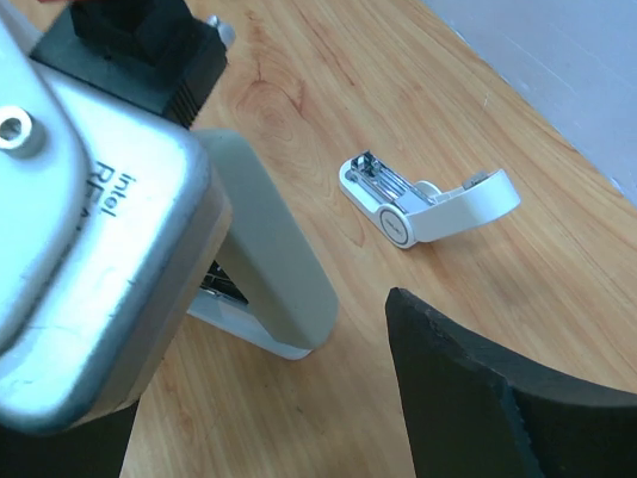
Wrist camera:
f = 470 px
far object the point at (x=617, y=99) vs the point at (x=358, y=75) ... The point at (x=358, y=75)
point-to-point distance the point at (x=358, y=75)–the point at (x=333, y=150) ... 2.9 inches
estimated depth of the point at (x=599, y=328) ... 8.9 inches
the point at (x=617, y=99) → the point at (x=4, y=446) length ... 11.7 inches
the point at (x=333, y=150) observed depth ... 11.3 inches
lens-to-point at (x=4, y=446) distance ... 2.7 inches
